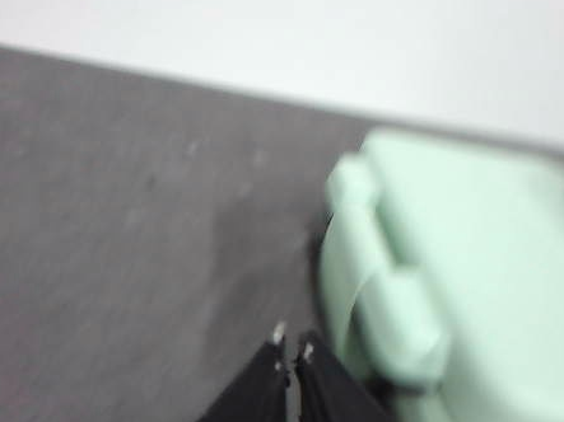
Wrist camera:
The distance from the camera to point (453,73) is 0.729 m.
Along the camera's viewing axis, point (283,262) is 0.404 m out.
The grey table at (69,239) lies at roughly 0.373 m from the camera.
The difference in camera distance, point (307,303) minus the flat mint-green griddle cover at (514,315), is 0.120 m.
